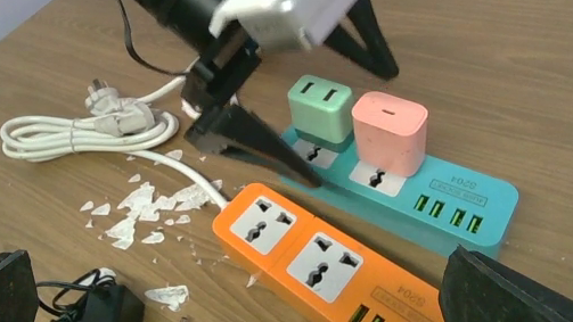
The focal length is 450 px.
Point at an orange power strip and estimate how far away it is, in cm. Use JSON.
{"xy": [368, 303], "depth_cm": 24.0}
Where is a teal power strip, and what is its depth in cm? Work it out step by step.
Location: (447, 206)
Endpoints: (311, 163), (506, 229)
Size in pixels = √((506 − 311)² + (229 − 163)²) = 206 px
True size ≈ 12.3 cm
Depth = focal length × true size ÷ size in pixels = 450 × 12.3 ÷ 206 = 26.9 cm
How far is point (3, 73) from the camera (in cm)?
59.2
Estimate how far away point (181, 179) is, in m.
0.379
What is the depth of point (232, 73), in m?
0.267
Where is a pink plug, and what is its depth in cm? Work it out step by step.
Location: (391, 124)
Endpoints: (353, 122), (425, 144)
Size in pixels = √((425 − 353)² + (144 − 122)²) = 75 px
True size ≈ 4.4 cm
Depth = focal length × true size ÷ size in pixels = 450 × 4.4 ÷ 75 = 26.4 cm
